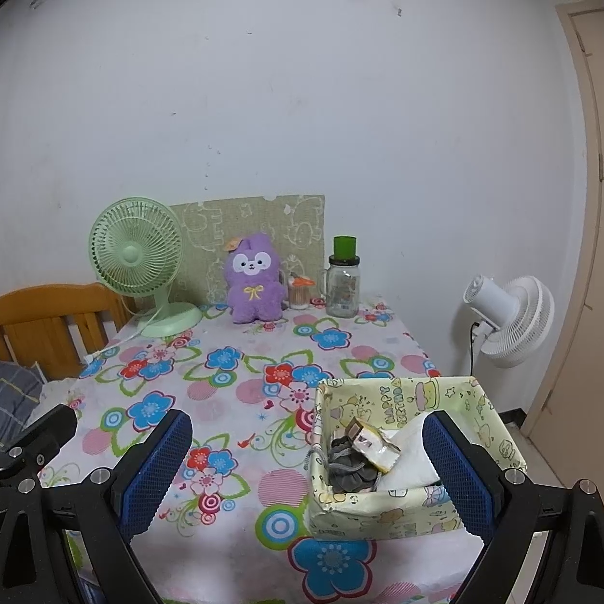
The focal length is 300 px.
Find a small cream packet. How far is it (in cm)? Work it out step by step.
Location: (374, 442)
Edges: (362, 455), (383, 432)
Size in the image = √((383 − 362)² + (455 − 432)²) = 31 px
True size ≈ 2.9 cm
Distance from the camera = focal length × true size ÷ size in the image = 300 × 2.9 ÷ 31 = 28.1 cm
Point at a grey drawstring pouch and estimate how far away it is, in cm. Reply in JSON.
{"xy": [345, 466], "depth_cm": 26.0}
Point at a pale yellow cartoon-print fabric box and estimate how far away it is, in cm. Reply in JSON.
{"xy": [492, 425], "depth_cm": 26.2}
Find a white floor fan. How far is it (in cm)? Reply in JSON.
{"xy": [512, 314], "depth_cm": 69.8}
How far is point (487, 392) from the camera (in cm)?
110.6
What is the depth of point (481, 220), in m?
0.771
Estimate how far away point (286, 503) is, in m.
0.292
